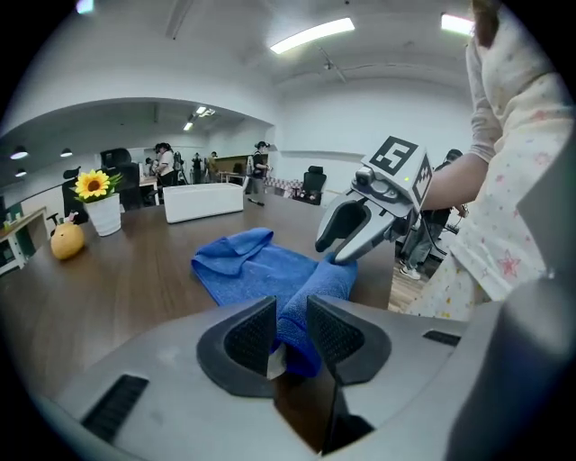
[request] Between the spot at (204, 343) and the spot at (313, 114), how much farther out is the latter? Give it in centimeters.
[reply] 231 centimeters
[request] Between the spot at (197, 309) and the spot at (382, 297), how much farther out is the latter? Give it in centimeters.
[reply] 4 centimeters
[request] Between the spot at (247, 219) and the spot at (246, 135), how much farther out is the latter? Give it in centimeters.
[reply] 318 centimeters
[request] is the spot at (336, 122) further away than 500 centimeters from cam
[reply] no
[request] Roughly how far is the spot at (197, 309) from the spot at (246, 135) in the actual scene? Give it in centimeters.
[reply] 477 centimeters
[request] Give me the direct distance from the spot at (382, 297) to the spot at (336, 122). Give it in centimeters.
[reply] 306 centimeters
